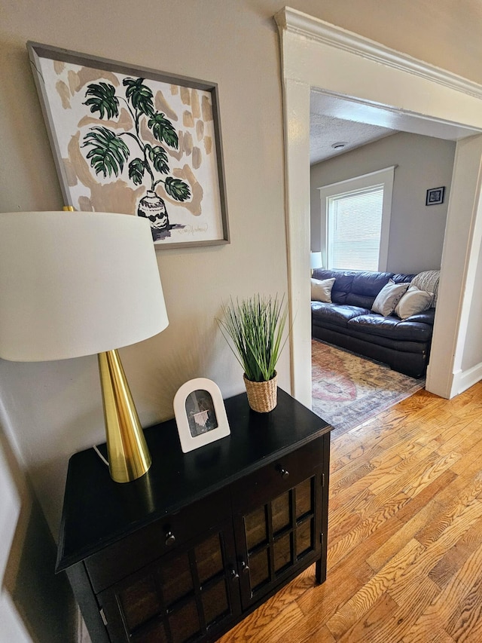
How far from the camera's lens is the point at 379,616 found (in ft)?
3.40

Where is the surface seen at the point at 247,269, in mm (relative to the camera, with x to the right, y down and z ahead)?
(26, -211, 1121)

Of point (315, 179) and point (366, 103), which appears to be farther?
point (315, 179)

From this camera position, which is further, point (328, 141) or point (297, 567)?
point (328, 141)

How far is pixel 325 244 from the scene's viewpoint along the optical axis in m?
4.64

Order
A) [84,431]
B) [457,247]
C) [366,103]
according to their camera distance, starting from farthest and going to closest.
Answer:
[457,247] → [366,103] → [84,431]

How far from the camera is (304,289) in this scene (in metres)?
1.24

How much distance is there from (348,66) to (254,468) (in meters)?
1.56

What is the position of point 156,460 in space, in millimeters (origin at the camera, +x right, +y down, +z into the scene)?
(-268, 439, 873)

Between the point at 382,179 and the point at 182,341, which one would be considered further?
the point at 382,179

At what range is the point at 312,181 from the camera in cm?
469

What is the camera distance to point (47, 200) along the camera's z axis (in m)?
0.76

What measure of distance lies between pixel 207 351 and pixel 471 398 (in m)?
2.39

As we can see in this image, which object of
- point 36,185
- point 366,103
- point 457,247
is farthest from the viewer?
point 457,247

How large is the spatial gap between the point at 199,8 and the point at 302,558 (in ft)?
6.35

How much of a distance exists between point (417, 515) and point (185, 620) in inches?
46.9

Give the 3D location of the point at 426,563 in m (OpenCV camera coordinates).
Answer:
(0.80, 1.05, 1.19)

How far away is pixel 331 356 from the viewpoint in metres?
3.19

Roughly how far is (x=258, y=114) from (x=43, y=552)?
163 cm

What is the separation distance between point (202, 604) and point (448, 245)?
97.7 inches

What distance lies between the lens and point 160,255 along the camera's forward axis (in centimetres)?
94

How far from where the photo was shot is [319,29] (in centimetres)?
102

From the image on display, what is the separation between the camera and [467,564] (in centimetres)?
118
